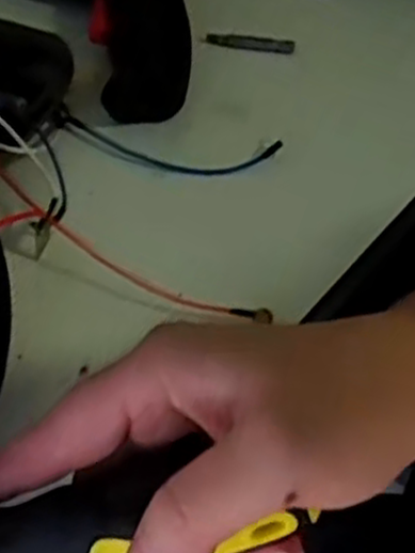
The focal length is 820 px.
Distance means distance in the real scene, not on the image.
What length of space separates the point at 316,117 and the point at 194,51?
0.255ft

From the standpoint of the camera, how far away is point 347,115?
1.404 feet

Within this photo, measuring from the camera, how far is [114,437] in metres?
0.22

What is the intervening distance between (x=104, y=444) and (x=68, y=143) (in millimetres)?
215

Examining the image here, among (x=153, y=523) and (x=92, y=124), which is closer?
(x=153, y=523)

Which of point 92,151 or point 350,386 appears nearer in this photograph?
point 350,386

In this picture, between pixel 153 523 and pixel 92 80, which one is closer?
pixel 153 523

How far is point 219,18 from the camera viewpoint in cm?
45.4

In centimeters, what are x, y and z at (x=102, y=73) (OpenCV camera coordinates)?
(-5.4, -10.5, 42.2)

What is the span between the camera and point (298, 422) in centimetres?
19.4

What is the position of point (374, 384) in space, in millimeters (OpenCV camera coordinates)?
(42, 27, 210)

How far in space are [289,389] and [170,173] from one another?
0.714 ft

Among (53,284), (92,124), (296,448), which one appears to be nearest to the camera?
(296,448)

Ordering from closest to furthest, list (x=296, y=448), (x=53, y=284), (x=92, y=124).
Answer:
(x=296, y=448) → (x=53, y=284) → (x=92, y=124)

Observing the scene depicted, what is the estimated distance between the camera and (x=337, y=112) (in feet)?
1.40

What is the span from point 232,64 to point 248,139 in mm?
52

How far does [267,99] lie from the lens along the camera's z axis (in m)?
0.43

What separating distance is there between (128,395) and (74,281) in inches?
6.12

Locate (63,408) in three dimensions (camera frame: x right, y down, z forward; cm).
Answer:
(-3.9, 3.5, 22.0)

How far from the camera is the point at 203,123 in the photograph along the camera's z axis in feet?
1.39

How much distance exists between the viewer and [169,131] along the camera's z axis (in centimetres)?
41.4

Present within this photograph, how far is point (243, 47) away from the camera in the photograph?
0.45 metres

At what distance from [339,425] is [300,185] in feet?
0.72
